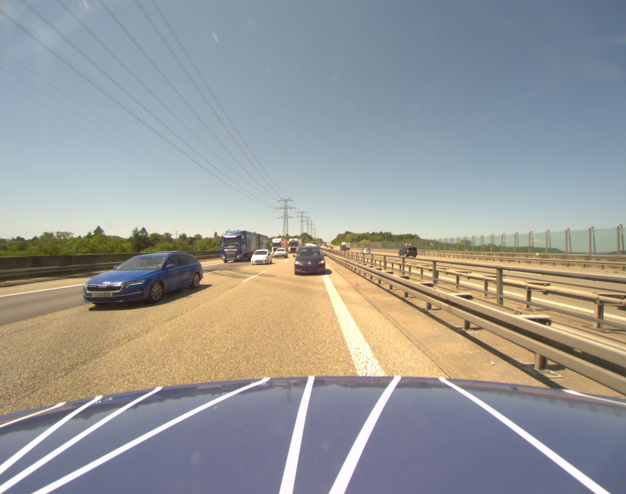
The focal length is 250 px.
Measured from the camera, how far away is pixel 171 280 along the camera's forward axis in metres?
8.39

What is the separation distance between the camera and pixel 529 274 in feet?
54.3

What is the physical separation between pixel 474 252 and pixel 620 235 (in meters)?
17.9

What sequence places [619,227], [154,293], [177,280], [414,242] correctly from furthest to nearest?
[414,242]
[619,227]
[177,280]
[154,293]

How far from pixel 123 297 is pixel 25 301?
5.84 metres

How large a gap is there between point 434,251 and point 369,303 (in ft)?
160

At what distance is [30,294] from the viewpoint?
35.2ft

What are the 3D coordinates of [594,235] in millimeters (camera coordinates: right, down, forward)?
(23940, -950, 21910)

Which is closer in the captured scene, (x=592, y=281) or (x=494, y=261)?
(x=592, y=281)

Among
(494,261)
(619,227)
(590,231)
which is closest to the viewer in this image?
(619,227)

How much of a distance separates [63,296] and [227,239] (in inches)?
857

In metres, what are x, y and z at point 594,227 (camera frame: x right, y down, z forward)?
(23.99, -1.66, 21.95)

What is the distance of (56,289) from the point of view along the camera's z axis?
11.9 meters

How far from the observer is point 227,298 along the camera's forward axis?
28.3 ft

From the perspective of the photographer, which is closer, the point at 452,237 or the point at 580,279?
the point at 580,279

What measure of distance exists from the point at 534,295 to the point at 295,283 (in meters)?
8.47

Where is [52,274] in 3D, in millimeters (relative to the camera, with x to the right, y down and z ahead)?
(-15946, 1694, 15398)

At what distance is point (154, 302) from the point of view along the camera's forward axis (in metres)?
7.41

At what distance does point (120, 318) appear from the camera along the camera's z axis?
641 centimetres

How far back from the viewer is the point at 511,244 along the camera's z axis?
31.3 m

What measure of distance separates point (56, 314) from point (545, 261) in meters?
34.6

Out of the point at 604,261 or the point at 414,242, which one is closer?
the point at 604,261

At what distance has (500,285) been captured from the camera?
652 centimetres
